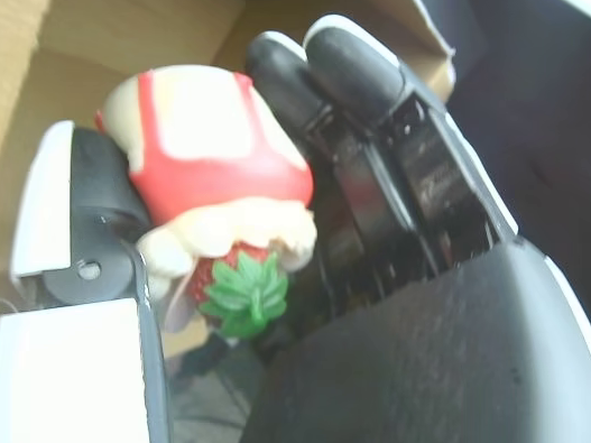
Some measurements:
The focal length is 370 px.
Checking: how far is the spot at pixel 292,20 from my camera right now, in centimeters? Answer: I'd estimate 26.9 cm.
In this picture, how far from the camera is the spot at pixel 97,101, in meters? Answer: 0.282 m or so.
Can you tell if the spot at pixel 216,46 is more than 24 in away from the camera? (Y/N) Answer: N
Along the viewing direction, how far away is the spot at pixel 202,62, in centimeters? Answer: Around 30.8 cm.
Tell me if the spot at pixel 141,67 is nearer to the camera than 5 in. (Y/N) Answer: N
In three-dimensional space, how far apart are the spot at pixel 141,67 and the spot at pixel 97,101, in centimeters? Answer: I'd say 3.9 cm.
